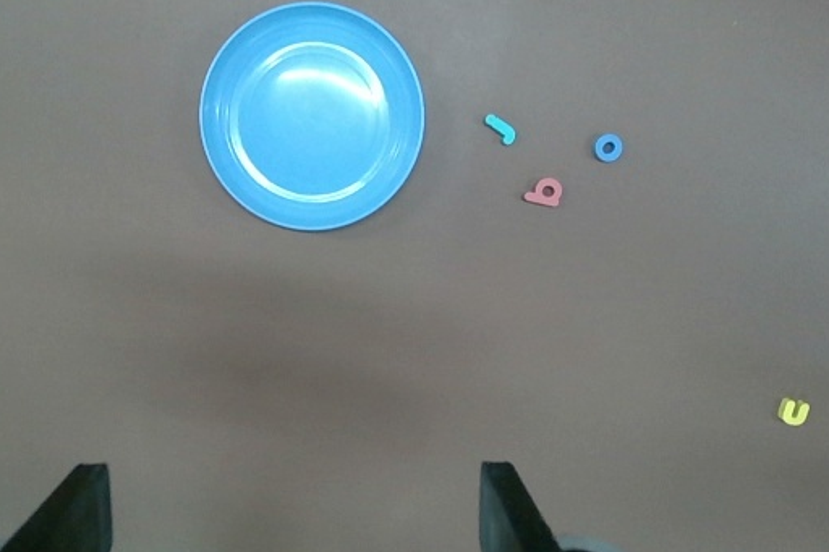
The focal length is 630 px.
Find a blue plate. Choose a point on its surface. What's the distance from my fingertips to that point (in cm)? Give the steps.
Where the fingertips would meet: at (297, 475), depth ≈ 16.4 cm
Blue plate: at (311, 110), depth ≈ 56.6 cm
Forward = object depth - fingertip depth = 56.6 - 16.4 = 40.2 cm
Right of the fingertips ≈ -1.2 cm
Down from the fingertips ≈ -17.7 cm
Total distance = √(forward² + right² + down²) = √(40.2² + (-1.2)² + (-17.7)²) = 43.9 cm
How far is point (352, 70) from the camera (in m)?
0.560
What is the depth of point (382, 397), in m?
0.614
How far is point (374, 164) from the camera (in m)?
0.572
